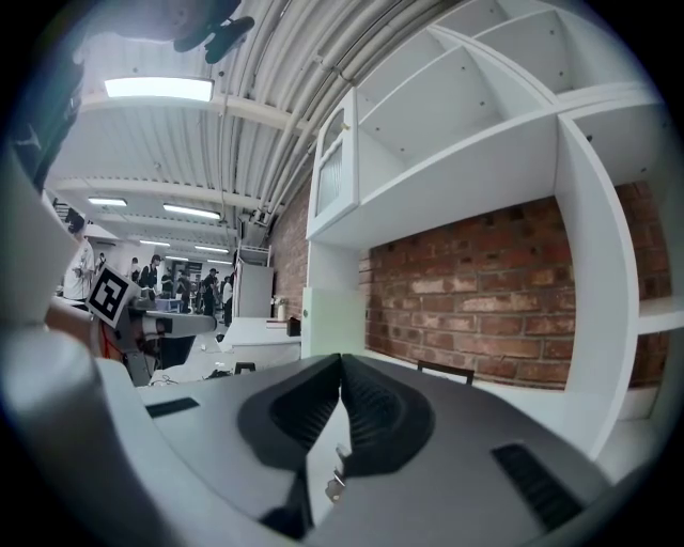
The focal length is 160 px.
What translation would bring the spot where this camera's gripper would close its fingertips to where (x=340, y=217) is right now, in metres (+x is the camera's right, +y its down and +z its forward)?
(-0.003, -0.206, 0.320)

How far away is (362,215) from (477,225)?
351 millimetres

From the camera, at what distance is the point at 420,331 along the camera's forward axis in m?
0.515

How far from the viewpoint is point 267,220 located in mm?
2976

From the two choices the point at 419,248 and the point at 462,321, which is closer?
the point at 462,321

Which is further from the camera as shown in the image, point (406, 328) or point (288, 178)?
point (288, 178)

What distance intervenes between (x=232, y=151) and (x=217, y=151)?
0.245 metres

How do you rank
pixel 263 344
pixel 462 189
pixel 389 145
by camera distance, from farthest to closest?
pixel 263 344 → pixel 389 145 → pixel 462 189

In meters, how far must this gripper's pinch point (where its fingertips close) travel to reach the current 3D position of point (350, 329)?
0.502

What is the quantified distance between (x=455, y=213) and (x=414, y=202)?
0.131 meters

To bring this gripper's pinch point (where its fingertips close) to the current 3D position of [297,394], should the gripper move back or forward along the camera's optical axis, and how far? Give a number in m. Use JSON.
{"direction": "back", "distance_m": 0.043}

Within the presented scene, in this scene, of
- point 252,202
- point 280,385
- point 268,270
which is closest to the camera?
point 280,385

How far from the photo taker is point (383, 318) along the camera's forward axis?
26.17 inches

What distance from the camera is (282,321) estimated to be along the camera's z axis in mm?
1722

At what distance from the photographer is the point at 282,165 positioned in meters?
2.019

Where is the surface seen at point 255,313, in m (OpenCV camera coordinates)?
(-1.337, 0.619, 2.224)

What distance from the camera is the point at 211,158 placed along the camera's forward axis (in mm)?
1716

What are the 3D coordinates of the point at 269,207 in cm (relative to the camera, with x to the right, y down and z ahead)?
(-131.0, -115.6, 257.7)

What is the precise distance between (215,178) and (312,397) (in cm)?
355.3

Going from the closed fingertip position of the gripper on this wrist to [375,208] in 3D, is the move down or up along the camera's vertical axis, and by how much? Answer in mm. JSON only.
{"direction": "up", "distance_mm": 209}

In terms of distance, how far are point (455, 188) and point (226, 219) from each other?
14.867 ft

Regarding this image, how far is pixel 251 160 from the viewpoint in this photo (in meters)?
1.939

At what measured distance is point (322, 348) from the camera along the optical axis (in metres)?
0.504

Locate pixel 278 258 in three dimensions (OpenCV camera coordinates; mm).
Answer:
(-1088, -249, 2548)

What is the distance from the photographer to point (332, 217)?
43.2cm

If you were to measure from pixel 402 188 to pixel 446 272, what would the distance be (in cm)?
32.5

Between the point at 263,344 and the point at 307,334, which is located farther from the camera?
the point at 263,344
